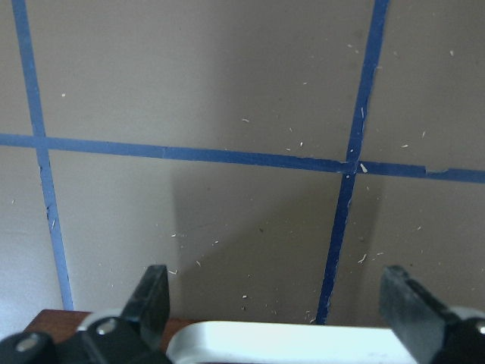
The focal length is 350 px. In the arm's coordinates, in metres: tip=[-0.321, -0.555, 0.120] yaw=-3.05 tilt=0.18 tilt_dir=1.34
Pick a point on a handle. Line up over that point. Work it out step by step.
Handle: at (303, 342)
Going straight down, the gripper lands at: (275, 173)
Gap right in the image ≈ 0.015 m
Gap up in the image ≈ -0.036 m
Image right, in the arm's axes = (cos(yaw), sin(yaw)) = (cos(-3.05), sin(-3.05)) = (-0.996, -0.091)
Image up, in the arm's axes = (-sin(yaw), cos(yaw)) = (0.091, -0.996)
Move = gap right * image right + gap up * image up = 0.015 * (-0.996, -0.091) + (-0.036) * (0.091, -0.996) = (-0.018, 0.034) m
Goal = tip + move = (-0.321, -0.555) + (-0.018, 0.034) = (-0.339, -0.521) m
Length of the move = sqrt((-0.018)^2 + 0.034^2) = 0.038 m
Lined up before moving (within 0.02 m)? 0.038 >= 0.02, so no
